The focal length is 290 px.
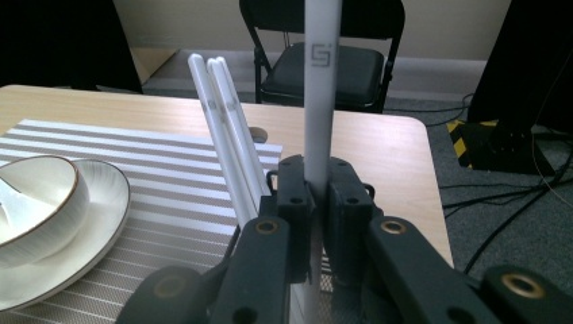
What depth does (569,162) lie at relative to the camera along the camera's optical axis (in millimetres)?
1222

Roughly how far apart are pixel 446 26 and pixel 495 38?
232 millimetres

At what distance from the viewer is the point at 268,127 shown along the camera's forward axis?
44.7 centimetres

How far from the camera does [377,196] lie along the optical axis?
344 millimetres

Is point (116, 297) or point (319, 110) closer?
point (319, 110)

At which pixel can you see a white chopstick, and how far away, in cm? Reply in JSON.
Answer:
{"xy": [320, 87], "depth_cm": 7.7}

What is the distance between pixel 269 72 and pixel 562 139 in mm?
1358

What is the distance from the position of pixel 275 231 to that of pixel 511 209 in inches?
53.09

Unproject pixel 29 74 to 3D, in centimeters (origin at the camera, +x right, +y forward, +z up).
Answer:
(-126.4, 143.5, 42.4)

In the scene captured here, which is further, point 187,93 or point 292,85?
point 187,93

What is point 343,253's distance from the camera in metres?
0.080

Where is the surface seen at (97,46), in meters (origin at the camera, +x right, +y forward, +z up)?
(-0.872, 1.353, 0.532)

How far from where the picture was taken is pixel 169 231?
32.3cm

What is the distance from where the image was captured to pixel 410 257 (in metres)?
0.060

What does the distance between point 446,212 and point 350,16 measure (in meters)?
0.804

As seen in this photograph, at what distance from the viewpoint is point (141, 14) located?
1.563 m

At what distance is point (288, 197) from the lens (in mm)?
80

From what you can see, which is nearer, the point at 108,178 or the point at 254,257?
the point at 254,257
